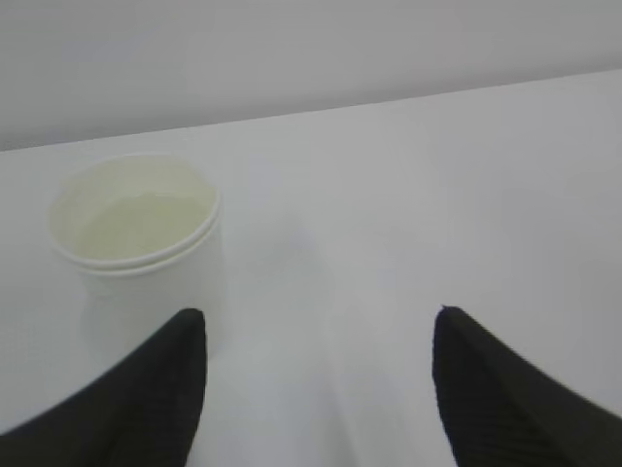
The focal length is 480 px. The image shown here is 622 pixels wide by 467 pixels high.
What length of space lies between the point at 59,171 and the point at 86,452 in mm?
350

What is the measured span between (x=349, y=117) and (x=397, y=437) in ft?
0.962

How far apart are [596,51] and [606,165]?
0.208m

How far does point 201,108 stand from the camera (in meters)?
0.438

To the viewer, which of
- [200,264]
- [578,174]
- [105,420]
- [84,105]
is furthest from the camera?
[84,105]

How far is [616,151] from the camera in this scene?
0.374 metres

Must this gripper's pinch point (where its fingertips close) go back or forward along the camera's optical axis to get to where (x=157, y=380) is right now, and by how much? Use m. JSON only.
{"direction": "back", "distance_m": 0.032}

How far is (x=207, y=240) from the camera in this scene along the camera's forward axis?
17.8 cm

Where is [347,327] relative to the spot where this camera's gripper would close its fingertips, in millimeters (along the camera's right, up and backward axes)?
(16, -25, -125)

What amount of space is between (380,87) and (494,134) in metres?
0.124

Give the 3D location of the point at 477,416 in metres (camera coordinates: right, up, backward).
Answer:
(0.032, -0.038, -0.092)

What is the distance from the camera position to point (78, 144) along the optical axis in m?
0.399

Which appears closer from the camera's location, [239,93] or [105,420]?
[105,420]

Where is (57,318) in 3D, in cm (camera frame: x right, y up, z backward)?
(-13.3, -5.3, -25.3)

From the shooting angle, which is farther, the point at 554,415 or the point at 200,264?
the point at 200,264

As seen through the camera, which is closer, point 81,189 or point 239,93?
point 81,189

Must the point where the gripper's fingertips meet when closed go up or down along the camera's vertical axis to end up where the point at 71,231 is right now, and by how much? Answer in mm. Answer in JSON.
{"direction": "up", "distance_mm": 27}

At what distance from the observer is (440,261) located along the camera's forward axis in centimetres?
28.3

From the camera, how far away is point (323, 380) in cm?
22.2

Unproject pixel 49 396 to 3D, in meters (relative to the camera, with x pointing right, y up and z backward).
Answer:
(-0.118, -0.081, -0.218)

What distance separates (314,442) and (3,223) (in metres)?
0.252

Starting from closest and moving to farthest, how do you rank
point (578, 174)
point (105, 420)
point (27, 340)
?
point (105, 420), point (27, 340), point (578, 174)

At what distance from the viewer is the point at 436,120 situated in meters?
0.423

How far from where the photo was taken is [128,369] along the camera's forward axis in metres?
0.089

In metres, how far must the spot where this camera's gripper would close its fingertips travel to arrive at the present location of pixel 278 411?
0.106

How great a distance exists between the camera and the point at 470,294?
262mm

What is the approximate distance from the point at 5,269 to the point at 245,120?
8.76 inches
